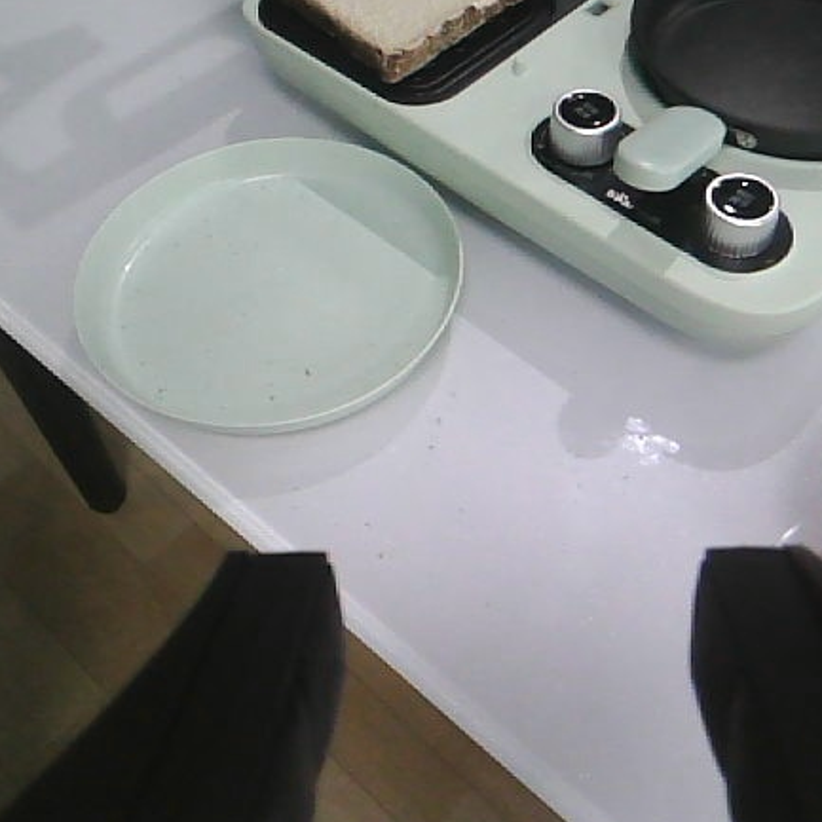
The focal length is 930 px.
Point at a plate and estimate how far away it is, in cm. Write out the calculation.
Location: (276, 280)
Edge pixels: (76, 285), (460, 285)
Size in the image = 460 - 76 = 384 px
Physical size ~ 18.5 cm
Distance from the camera = focal length * physical size / size in the image = 930 * 18.5 / 384 = 44.8 cm
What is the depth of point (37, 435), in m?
1.406
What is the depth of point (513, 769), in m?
0.343
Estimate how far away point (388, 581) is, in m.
0.384
